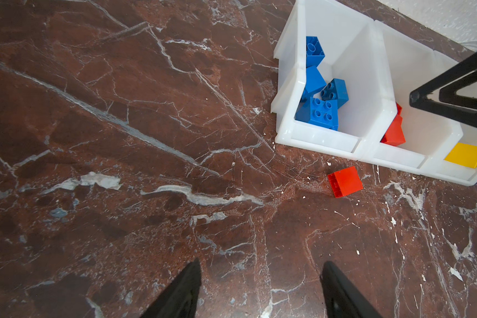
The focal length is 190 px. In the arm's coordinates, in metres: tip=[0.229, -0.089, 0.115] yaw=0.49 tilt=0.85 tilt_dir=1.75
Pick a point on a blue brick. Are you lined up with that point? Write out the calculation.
Blue brick: at (314, 50)
Where the gripper would land, going straight down: (223, 254)
Gap right in the image: about 0.103 m
Gap up in the image: about 0.243 m
Image right, in the arm's axes = (cos(yaw), sin(yaw)) = (cos(0.49), sin(0.49)) = (0.882, 0.471)
Image up, in the arm's axes = (-sin(yaw), cos(yaw)) = (-0.471, 0.882)
Move = gap right * image right + gap up * image up = 0.103 * (0.882, 0.471) + 0.243 * (-0.471, 0.882) = (-0.024, 0.263) m
New position = tip + move = (0.229, -0.089) + (-0.024, 0.263) = (0.205, 0.174) m
Length of the move = sqrt((-0.024)^2 + 0.263^2) = 0.264 m
Lined up (within 0.02 m)? 0.264 >= 0.02, so no
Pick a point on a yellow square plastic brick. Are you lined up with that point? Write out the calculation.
Yellow square plastic brick: at (466, 154)
Where the gripper would land, going straight down: (223, 254)
Gap right in the image: about 0.369 m
Gap up in the image: about 0.129 m
Image right, in the arm's axes = (cos(yaw), sin(yaw)) = (cos(0.49), sin(0.49)) = (0.882, 0.471)
Image up, in the arm's axes = (-sin(yaw), cos(yaw)) = (-0.471, 0.882)
Move = gap right * image right + gap up * image up = 0.369 * (0.882, 0.471) + 0.129 * (-0.471, 0.882) = (0.265, 0.288) m
New position = tip + move = (0.229, -0.089) + (0.265, 0.288) = (0.494, 0.199) m
Length of the move = sqrt(0.265^2 + 0.288^2) = 0.391 m
Lined up (within 0.02 m)? 0.391 >= 0.02, so no
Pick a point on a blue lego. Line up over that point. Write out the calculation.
Blue lego: at (318, 112)
Where the gripper would land, going straight down: (223, 254)
Gap right in the image: about 0.101 m
Gap up in the image: about 0.151 m
Image right, in the arm's axes = (cos(yaw), sin(yaw)) = (cos(0.49), sin(0.49)) = (0.882, 0.471)
Image up, in the arm's axes = (-sin(yaw), cos(yaw)) = (-0.471, 0.882)
Move = gap right * image right + gap up * image up = 0.101 * (0.882, 0.471) + 0.151 * (-0.471, 0.882) = (0.018, 0.181) m
New position = tip + move = (0.229, -0.089) + (0.018, 0.181) = (0.247, 0.092) m
Length of the move = sqrt(0.018^2 + 0.181^2) = 0.182 m
Lined up already (within 0.02 m)? 0.182 >= 0.02, so no
